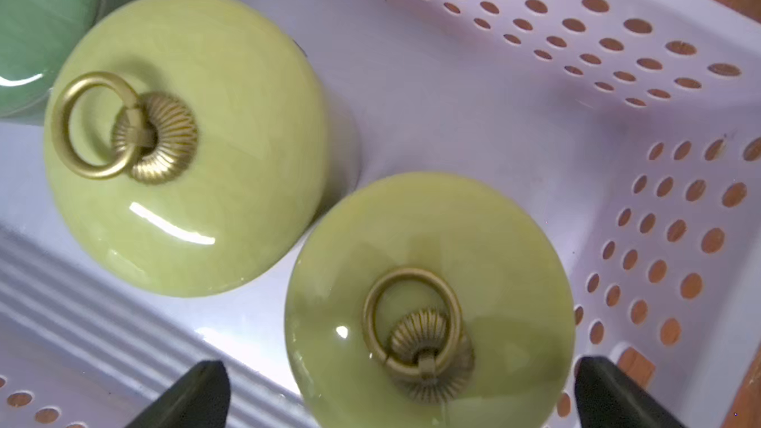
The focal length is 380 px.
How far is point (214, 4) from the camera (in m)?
0.102
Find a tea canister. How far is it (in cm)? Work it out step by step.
Position in the image: (427, 244)
Edges: (284, 326), (575, 326)
Size in the image = 575 − 284 = 291 px
True size ≈ 7.8 cm
Depth = focal length × true size / size in the image = 380 × 7.8 / 291 = 10.2 cm
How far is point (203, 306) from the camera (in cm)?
18.9
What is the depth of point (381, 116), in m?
0.185
